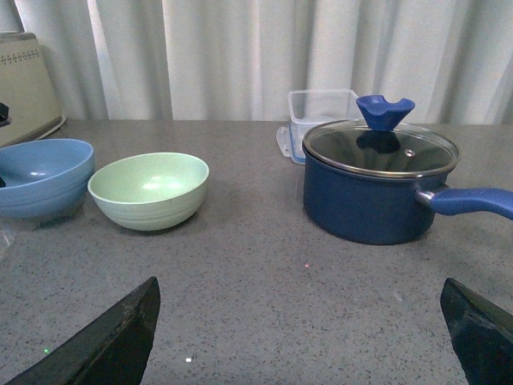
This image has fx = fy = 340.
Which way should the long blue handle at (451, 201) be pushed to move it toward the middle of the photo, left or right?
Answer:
left
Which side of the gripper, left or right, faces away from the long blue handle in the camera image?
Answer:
left
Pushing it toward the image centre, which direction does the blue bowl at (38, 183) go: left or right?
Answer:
right
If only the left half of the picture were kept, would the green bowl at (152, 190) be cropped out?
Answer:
no
